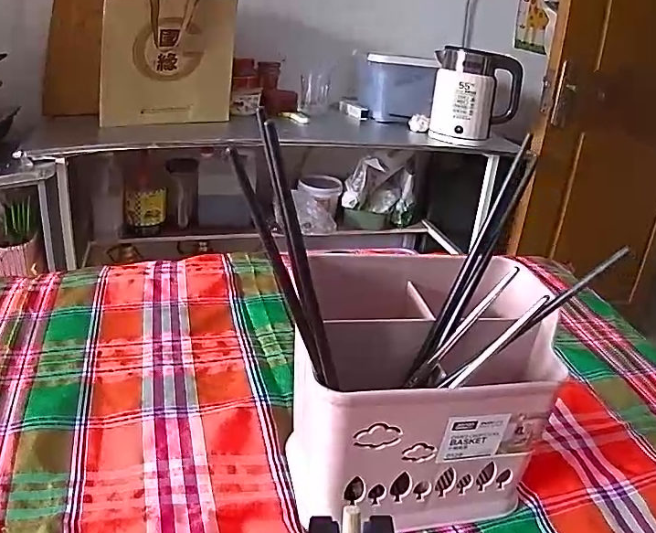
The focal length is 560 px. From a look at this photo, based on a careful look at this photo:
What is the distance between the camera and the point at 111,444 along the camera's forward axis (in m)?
0.358

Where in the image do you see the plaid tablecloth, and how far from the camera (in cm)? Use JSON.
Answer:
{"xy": [68, 479], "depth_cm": 32.2}

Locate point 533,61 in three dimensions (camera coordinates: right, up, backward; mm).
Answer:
(677, 731, -1752)

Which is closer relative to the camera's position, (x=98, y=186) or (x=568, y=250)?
(x=98, y=186)

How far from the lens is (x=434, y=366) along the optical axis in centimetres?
30.4

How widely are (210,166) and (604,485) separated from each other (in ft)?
4.347

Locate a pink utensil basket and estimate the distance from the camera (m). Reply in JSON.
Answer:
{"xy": [425, 442], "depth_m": 0.288}

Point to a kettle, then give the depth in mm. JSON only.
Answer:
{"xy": [471, 95], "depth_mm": 1261}

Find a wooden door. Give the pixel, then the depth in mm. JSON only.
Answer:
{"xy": [635, 50], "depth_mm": 1351}

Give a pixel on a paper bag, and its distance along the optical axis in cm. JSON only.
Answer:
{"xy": [167, 58], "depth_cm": 121.6}

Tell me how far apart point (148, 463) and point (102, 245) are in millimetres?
1240

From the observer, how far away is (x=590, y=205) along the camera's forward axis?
154.5 centimetres

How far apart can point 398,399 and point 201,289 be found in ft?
1.109

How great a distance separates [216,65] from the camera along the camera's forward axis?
1.266 meters

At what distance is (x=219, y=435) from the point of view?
1.221ft

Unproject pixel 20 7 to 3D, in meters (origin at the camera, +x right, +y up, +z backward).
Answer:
(-0.828, 0.756, -1.261)

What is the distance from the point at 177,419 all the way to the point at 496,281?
0.798 feet

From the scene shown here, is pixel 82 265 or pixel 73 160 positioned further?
pixel 82 265

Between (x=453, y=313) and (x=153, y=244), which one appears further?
(x=153, y=244)

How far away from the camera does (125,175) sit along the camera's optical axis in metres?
1.423

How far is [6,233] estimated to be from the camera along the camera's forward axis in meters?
1.099

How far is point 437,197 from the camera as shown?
5.730 ft
